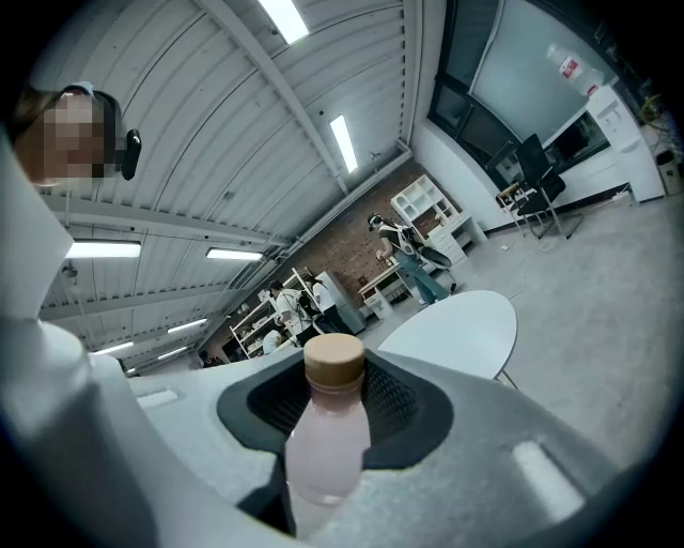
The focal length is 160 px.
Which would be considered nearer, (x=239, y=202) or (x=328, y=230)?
(x=239, y=202)

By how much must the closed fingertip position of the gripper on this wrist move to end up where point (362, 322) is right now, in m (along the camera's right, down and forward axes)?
(0.515, 1.054, 3.223)

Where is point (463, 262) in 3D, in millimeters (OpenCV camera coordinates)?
(2373, -150, 2648)

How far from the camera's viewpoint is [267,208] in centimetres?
270.7

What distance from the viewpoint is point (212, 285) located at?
3.476 m

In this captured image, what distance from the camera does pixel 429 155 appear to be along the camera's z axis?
282.1cm

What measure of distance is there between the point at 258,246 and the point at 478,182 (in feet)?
15.507

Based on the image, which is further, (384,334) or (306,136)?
(384,334)

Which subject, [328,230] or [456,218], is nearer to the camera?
[456,218]

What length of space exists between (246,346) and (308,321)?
3.603 meters

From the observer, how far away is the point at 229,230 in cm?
237.9

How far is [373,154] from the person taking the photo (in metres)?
2.640

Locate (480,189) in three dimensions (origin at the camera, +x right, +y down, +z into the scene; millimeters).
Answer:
(2599, -1482, 2229)

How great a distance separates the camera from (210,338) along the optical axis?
15.167ft

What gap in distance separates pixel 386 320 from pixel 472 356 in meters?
2.842

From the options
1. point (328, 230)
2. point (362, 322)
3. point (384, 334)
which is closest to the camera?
point (384, 334)

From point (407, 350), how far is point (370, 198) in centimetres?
387.2

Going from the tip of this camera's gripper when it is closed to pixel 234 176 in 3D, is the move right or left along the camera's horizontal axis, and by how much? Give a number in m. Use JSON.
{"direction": "left", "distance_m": 1.358}

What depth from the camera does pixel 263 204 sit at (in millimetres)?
2567

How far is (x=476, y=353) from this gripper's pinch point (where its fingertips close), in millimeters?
368

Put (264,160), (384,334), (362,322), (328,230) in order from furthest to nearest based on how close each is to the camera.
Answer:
(328,230) → (362,322) → (384,334) → (264,160)

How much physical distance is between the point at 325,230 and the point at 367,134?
2361 millimetres

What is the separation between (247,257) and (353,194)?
261.5cm

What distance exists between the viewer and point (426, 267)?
3.376 meters

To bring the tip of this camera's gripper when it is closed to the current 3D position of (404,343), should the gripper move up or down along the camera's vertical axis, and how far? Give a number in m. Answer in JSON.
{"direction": "down", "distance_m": 0.214}

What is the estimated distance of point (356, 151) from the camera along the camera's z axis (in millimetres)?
2732

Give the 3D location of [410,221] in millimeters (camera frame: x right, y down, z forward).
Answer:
(1569, -1082, 3279)
